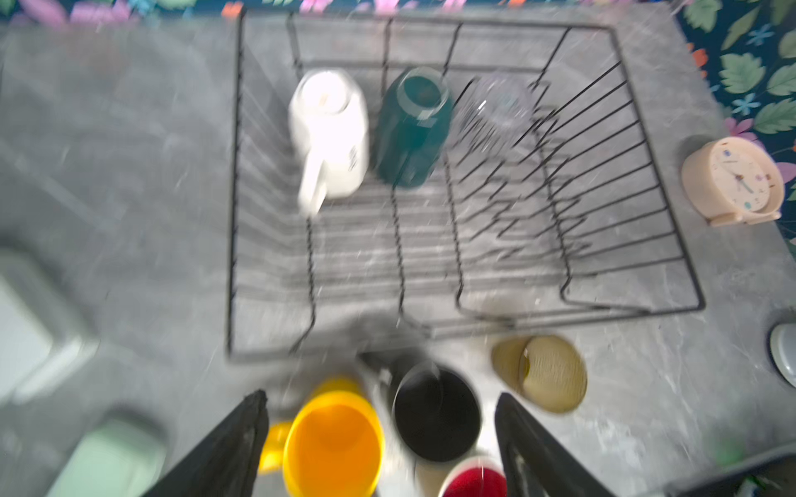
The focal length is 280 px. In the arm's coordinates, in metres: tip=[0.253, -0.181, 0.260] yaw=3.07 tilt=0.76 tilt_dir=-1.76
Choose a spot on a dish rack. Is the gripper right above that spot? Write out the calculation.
Dish rack: pixel (537, 237)
Going straight down, the gripper lands at: (355, 361)
Gap right in the picture ≈ 0.252 m
Gap up in the picture ≈ 0.150 m
Picture right, in the arm's axes = (cos(yaw), sin(yaw)) = (cos(3.07), sin(3.07)) = (-0.997, 0.072)
Picture up, in the arm's axes = (-sin(yaw), cos(yaw)) = (-0.072, -0.997)
Move = gap right × picture right + gap up × picture up = 0.252 × (-0.997, 0.072) + 0.150 × (-0.072, -0.997) = (-0.262, -0.131) m
Target = tip + move = (0.253, -0.181) + (-0.262, -0.131) = (-0.009, -0.312) m
Distance to move = √((-0.262)² + (-0.131)²) = 0.293 m
Lined up (within 0.02 m)? 0.293 ≥ 0.02, so no
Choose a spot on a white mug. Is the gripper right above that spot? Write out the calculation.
White mug: pixel (327, 102)
Going straight down, the gripper lands at: (355, 361)
Gap right in the picture ≈ -0.034 m
Gap up in the picture ≈ 0.212 m
Picture right, in the arm's axes = (cos(yaw), sin(yaw)) = (cos(3.07), sin(3.07)) = (-0.997, 0.072)
Picture up, in the arm's axes = (-sin(yaw), cos(yaw)) = (-0.072, -0.997)
Move = gap right × picture right + gap up × picture up = -0.034 × (-0.997, 0.072) + 0.212 × (-0.072, -0.997) = (0.019, -0.214) m
Target = tip + move = (0.253, -0.181) + (0.019, -0.214) = (0.272, -0.395) m
Distance to move = √(0.019² + (-0.214)²) = 0.215 m
Lined up (within 0.02 m)? 0.215 ≥ 0.02, so no
